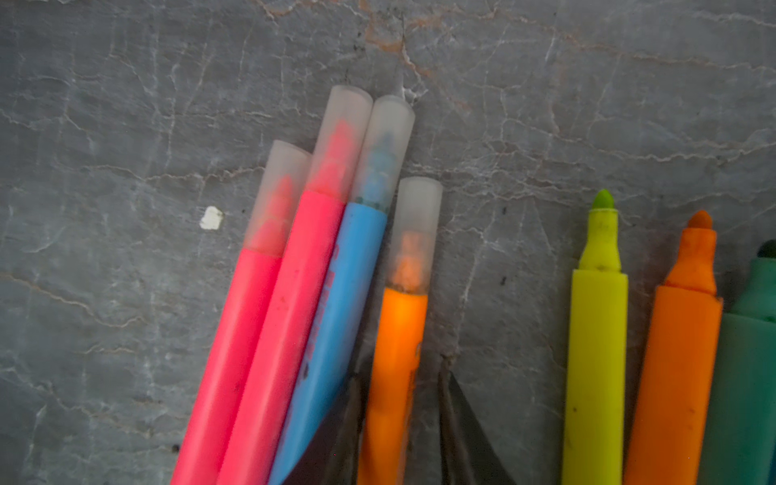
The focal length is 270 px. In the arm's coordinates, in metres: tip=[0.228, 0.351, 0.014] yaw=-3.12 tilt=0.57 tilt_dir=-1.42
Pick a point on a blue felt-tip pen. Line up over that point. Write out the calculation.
Blue felt-tip pen: at (321, 374)
Where the gripper would land: (394, 389)
Error right in the image ≈ -0.022 m
Error up in the image ≈ 0.007 m
Image right, in the arm's axes = (cos(yaw), sin(yaw)) = (cos(-3.12), sin(-3.12)) = (-1.000, -0.022)
Image up, in the arm's axes = (-sin(yaw), cos(yaw)) = (0.022, -1.000)
Move = error right × image right + error up × image up = -0.022 × (-1.000, -0.022) + 0.007 × (0.022, -1.000) = (0.022, -0.007) m
Target = tip + move = (0.228, 0.351) + (0.022, -0.007) = (0.250, 0.344) m
Length of the move = √(0.022² + (-0.007)²) = 0.023 m
Already lined up (within 0.02 m)? 0.023 ≥ 0.02, so no
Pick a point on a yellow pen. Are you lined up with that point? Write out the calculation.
Yellow pen: at (599, 283)
Where the gripper would land: (394, 389)
Error right in the image ≈ 0.066 m
Error up in the image ≈ 0.035 m
Image right, in the arm's axes = (cos(yaw), sin(yaw)) = (cos(-3.12), sin(-3.12)) = (-1.000, -0.022)
Image up, in the arm's axes = (-sin(yaw), cos(yaw)) = (0.022, -1.000)
Move = error right × image right + error up × image up = 0.066 × (-1.000, -0.022) + 0.035 × (0.022, -1.000) = (-0.065, -0.036) m
Target = tip + move = (0.228, 0.351) + (-0.065, -0.036) = (0.163, 0.315) m
Length of the move = √((-0.065)² + (-0.036)²) = 0.074 m
Lined up (within 0.02 m)? 0.074 ≥ 0.02, so no
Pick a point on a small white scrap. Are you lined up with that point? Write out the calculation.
Small white scrap: at (211, 219)
Where the gripper would land: (394, 389)
Error right in the image ≈ -0.070 m
Error up in the image ≈ 0.057 m
Image right, in the arm's axes = (cos(yaw), sin(yaw)) = (cos(-3.12), sin(-3.12)) = (-1.000, -0.022)
Image up, in the arm's axes = (-sin(yaw), cos(yaw)) = (0.022, -1.000)
Move = error right × image right + error up × image up = -0.070 × (-1.000, -0.022) + 0.057 × (0.022, -1.000) = (0.071, -0.055) m
Target = tip + move = (0.228, 0.351) + (0.071, -0.055) = (0.299, 0.296) m
Length of the move = √(0.071² + (-0.055)²) = 0.090 m
Lined up (within 0.02 m)? 0.090 ≥ 0.02, so no
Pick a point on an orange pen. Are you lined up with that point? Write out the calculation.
Orange pen: at (672, 405)
Where the gripper would land: (394, 389)
Error right in the image ≈ 0.086 m
Error up in the image ≈ 0.000 m
Image right, in the arm's axes = (cos(yaw), sin(yaw)) = (cos(-3.12), sin(-3.12)) = (-1.000, -0.022)
Image up, in the arm's axes = (-sin(yaw), cos(yaw)) = (0.022, -1.000)
Move = error right × image right + error up × image up = 0.086 × (-1.000, -0.022) + 0.000 × (0.022, -1.000) = (-0.086, -0.002) m
Target = tip + move = (0.228, 0.351) + (-0.086, -0.002) = (0.142, 0.349) m
Length of the move = √((-0.086)² + (-0.002)²) = 0.086 m
Lined up (within 0.02 m)? 0.086 ≥ 0.02, so no
